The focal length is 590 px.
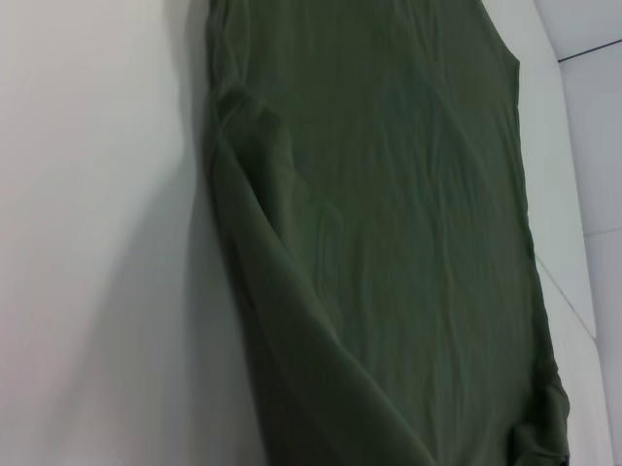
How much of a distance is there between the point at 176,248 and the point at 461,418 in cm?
26.8

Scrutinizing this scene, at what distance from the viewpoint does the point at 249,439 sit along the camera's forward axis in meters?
0.223

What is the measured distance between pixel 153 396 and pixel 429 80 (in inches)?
14.66

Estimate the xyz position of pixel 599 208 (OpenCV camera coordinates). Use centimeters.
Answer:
(51.8, -5.1, 105.3)

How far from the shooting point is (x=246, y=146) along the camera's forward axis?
231 mm

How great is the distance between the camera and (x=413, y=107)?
0.441 meters

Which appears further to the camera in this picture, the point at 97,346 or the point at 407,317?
the point at 407,317

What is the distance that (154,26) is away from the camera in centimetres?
22.5

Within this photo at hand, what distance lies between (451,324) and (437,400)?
64mm

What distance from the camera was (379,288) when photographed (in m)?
0.335

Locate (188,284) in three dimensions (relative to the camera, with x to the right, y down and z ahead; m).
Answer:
(-0.042, 0.017, 0.213)

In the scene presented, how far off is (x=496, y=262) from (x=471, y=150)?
4.12 inches

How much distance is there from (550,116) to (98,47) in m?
0.924

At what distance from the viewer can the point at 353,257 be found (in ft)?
1.039

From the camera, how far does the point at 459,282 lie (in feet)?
1.478

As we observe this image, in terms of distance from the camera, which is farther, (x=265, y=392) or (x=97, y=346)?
(x=265, y=392)

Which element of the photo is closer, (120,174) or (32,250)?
(32,250)

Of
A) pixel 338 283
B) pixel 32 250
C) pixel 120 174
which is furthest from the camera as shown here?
pixel 338 283

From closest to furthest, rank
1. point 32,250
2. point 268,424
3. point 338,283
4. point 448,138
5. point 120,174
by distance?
point 32,250
point 120,174
point 268,424
point 338,283
point 448,138

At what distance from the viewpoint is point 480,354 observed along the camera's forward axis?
45.9cm

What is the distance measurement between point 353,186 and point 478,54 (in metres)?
0.375

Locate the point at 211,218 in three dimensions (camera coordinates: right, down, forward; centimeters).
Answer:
(-3.6, -0.7, 23.1)

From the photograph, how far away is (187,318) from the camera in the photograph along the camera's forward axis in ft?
0.687
